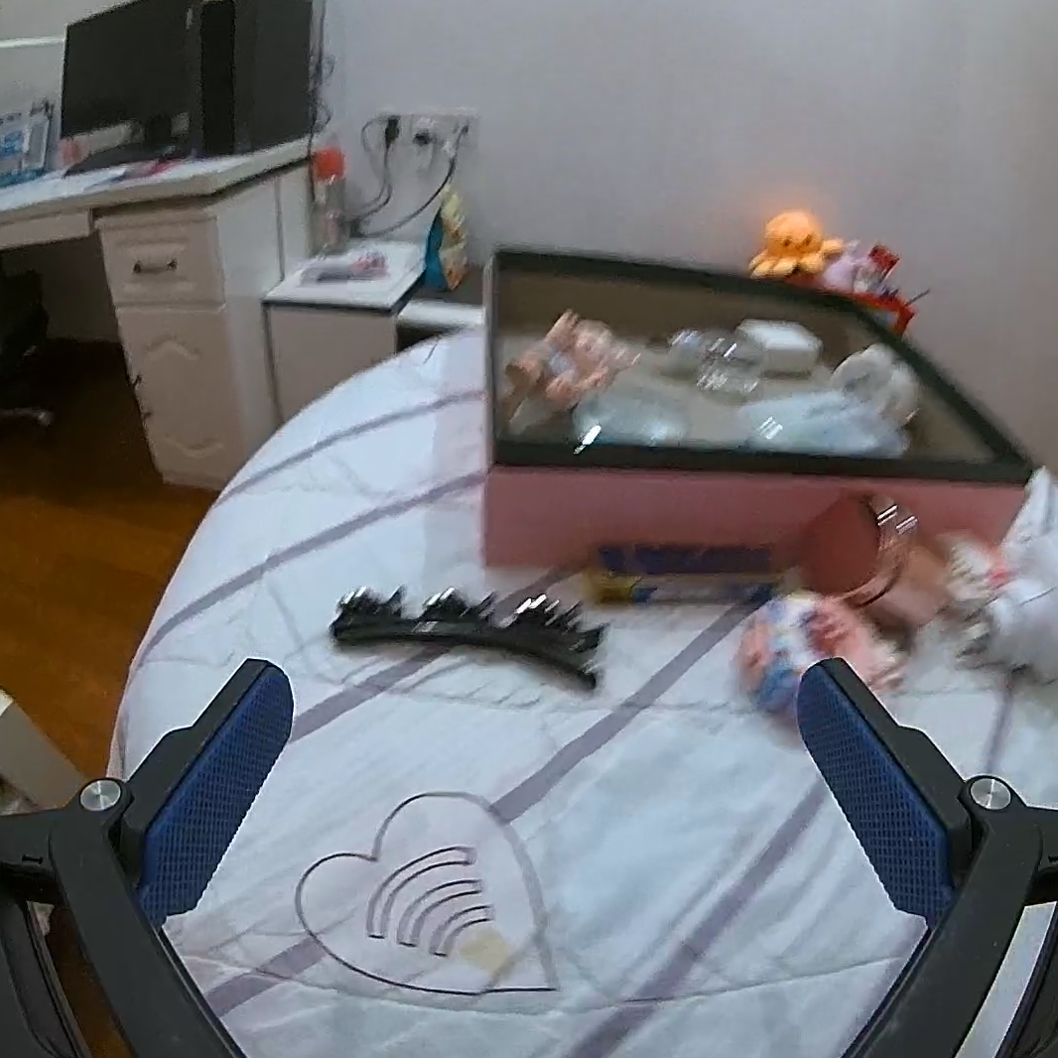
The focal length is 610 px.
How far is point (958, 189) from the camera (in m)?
1.147
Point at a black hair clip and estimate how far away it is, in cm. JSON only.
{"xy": [545, 633], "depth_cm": 20.6}
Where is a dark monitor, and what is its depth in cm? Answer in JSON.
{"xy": [126, 68], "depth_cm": 100.2}
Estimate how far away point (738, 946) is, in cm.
12.6
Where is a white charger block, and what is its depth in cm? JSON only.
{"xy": [788, 346], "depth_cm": 39.2}
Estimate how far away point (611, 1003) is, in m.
0.113
